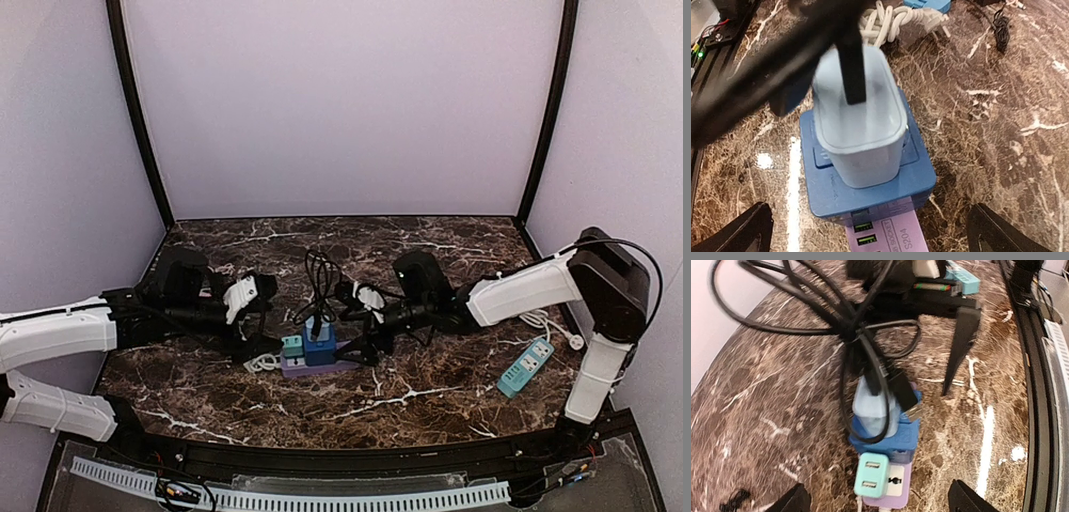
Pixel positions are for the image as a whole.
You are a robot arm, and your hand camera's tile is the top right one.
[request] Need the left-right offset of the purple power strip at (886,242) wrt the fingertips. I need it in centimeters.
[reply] 1.1 cm to the right.
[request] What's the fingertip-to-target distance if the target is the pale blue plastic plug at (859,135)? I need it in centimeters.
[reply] roughly 4.6 cm
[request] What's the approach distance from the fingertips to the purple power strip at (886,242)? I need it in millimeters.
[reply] Around 18 mm to go.
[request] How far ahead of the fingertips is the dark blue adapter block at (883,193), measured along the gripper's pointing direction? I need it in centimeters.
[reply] 0.8 cm more.
